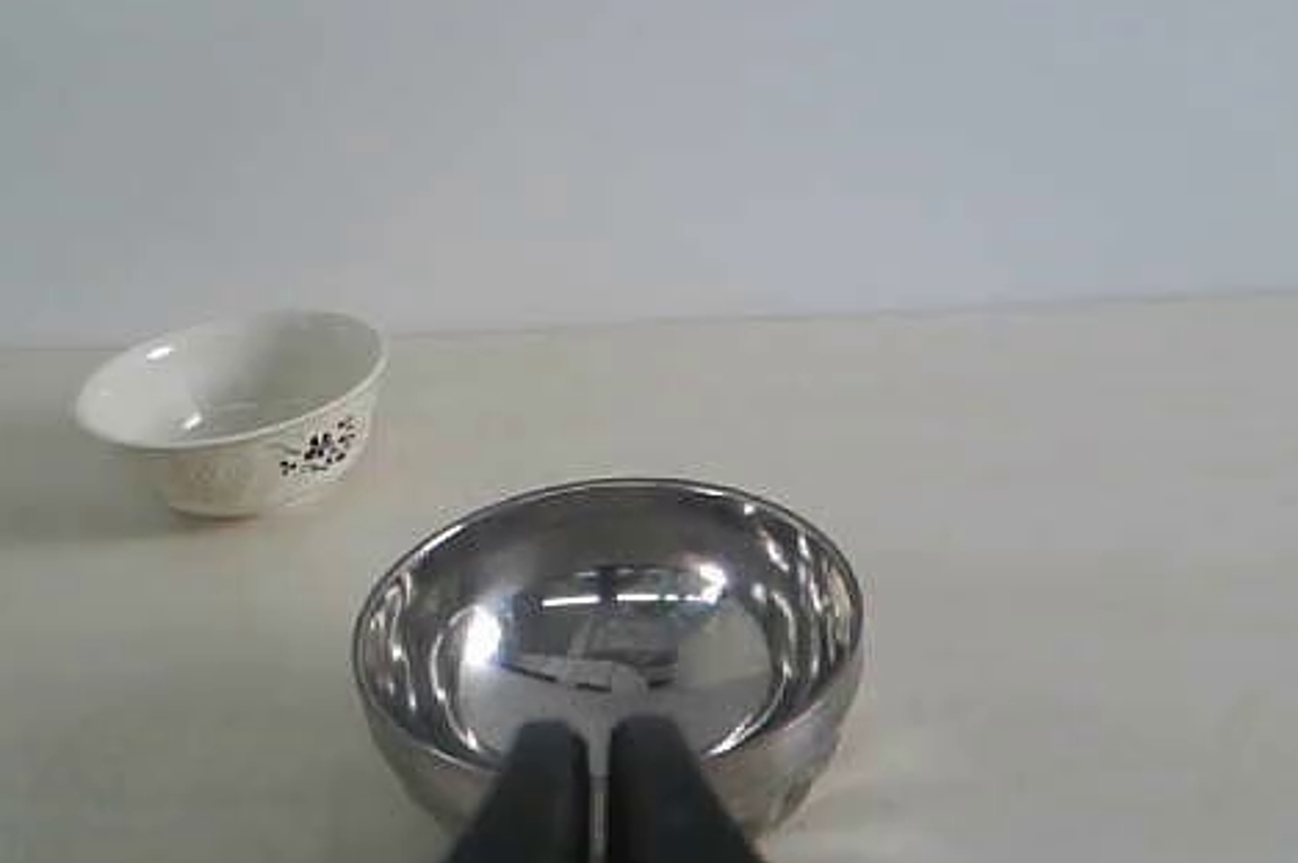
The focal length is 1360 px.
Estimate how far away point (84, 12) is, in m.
0.650
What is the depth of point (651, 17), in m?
0.630
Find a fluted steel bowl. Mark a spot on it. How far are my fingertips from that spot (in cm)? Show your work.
Where the fingertips would meet: at (601, 814), depth ≈ 12.0 cm
Fluted steel bowl: at (590, 604), depth ≈ 41.2 cm
Forward = object depth - fingertip depth = 41.2 - 12.0 = 29.2 cm
Right of the fingertips ≈ -0.5 cm
Down from the fingertips ≈ 1.4 cm
Distance = sqrt(forward^2 + right^2 + down^2) = sqrt(29.2^2 + (-0.5)^2 + 1.4^2) = 29.2 cm
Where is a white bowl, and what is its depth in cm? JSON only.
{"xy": [244, 438], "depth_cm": 51.5}
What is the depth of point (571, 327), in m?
0.718
